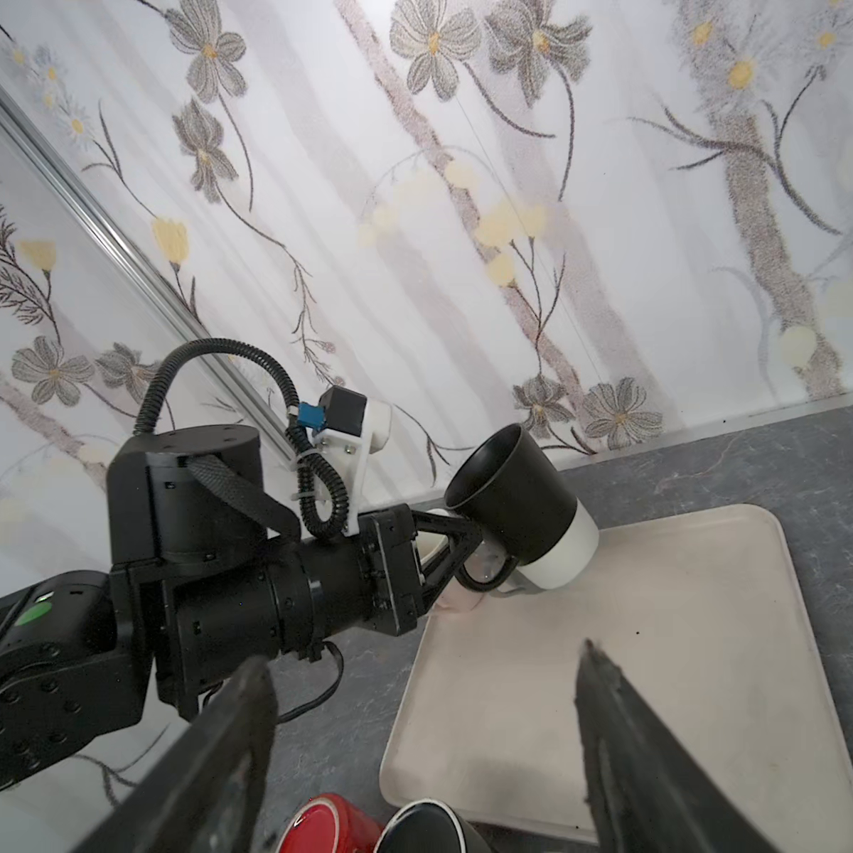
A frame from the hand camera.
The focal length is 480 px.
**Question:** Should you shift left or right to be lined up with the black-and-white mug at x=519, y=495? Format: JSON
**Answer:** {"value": "right"}

